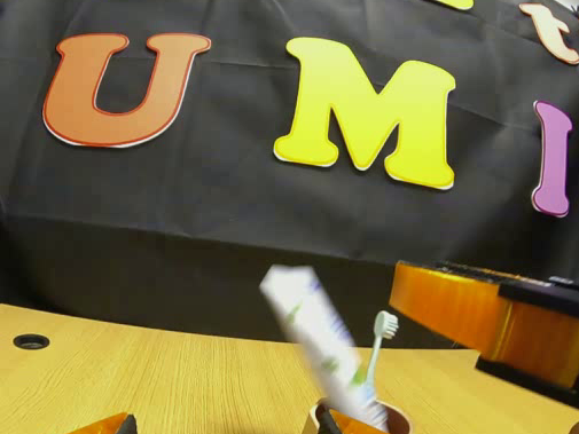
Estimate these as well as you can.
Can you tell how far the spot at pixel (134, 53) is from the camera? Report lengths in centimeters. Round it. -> About 57 cm
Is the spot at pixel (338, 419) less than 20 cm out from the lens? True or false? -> True
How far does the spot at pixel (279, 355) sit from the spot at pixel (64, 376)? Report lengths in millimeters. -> About 294 mm
